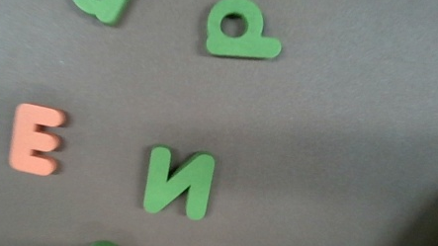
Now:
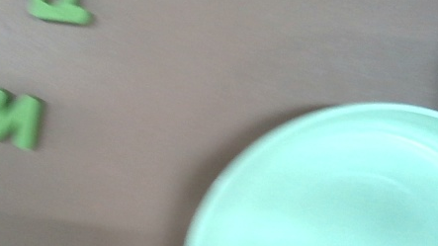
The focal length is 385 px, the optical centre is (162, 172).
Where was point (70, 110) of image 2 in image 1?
[252, 166]
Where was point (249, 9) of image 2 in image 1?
out of view
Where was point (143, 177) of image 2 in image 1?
[344, 240]
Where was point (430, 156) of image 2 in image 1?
out of view
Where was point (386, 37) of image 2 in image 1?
out of view
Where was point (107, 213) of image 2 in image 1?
out of view
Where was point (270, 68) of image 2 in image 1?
out of view
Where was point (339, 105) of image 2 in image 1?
out of view
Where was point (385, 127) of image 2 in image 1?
out of view
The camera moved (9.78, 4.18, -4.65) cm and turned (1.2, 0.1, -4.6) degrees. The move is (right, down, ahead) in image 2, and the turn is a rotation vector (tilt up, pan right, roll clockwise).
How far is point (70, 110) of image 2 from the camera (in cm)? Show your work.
Match in image 1: (252, 166)
Lens distortion: small
Corrected for the turn = (252, 166) rotated by (-1.2, -0.1, 4.6) degrees = (251, 181)
Shift in x = 251 − 70 = 181 px
Pixels from centre = 251 − 162 = 89 px
Depth = (focal length × move right − pixels from centre × move ahead) ÷ shift = (385 × 9.78 − 89 × (-4.65)) ÷ 181 = (3765.3 − (-413.85)) ÷ 181 = 4179.15 ÷ 181 = 23.1 cm
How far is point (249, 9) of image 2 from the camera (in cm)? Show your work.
Match in image 1: out of view, so can't triangulate
Depth by eye ≈ 21.4 cm
